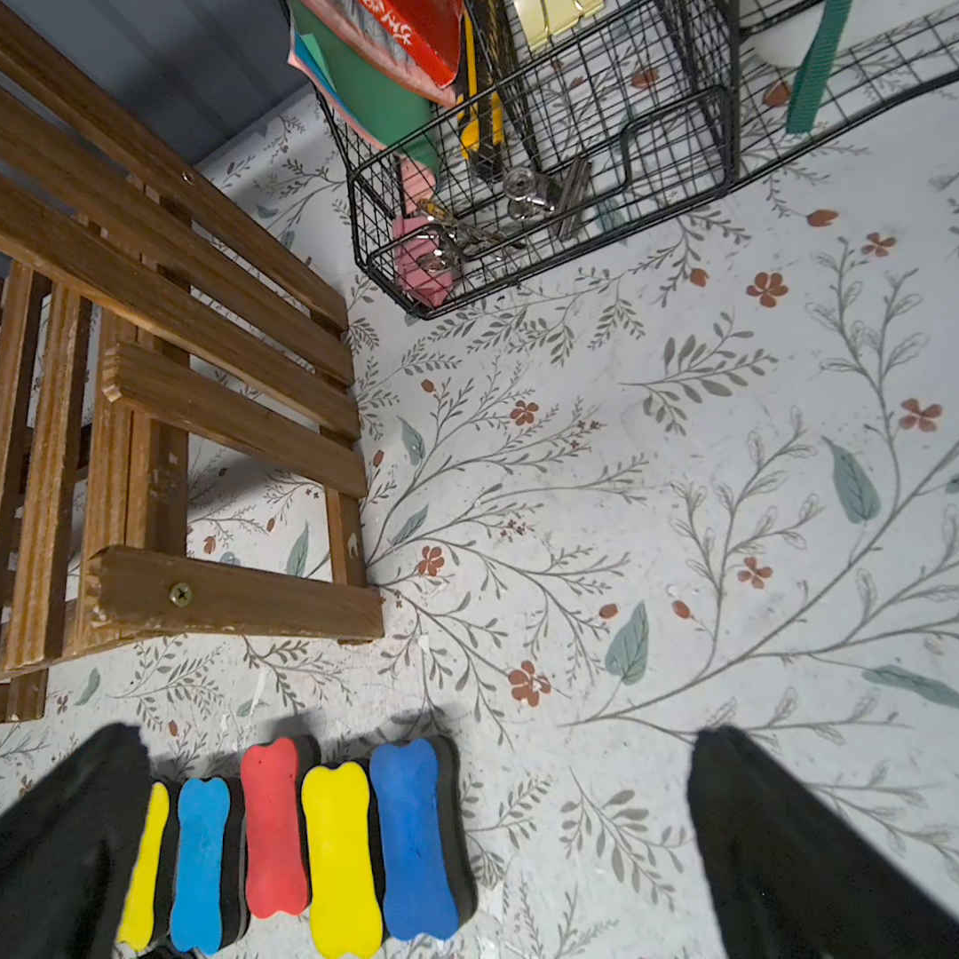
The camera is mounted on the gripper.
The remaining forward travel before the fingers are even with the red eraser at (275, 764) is 14 centimetres.
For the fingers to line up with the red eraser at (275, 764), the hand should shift 8 centimetres to the left.
